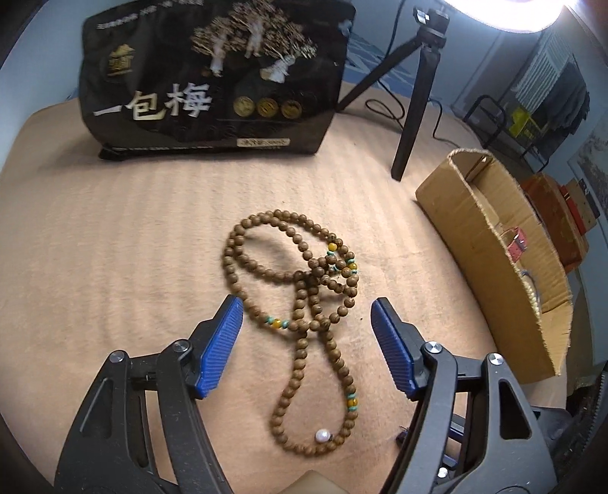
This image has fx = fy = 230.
Question: What's the distance from my viewpoint to pixel (381, 315) in inches?
Answer: 4.0

Question: Please estimate how far pixel (317, 436) lies from pixel (256, 91). In inches, please.
Answer: 9.7

Question: For this image, determine the depth of pixel (152, 407). In inches, please.
Answer: 3.6

Question: Work out how far pixel (311, 45) is from pixel (455, 100). In inches, please.
Answer: 86.0

Question: What is the true 3D distance from pixel (152, 407) to pixel (179, 86) in inches?
Answer: 9.0

Question: Along the viewing direction, how far away is pixel (311, 45) in inches?
Answer: 5.4

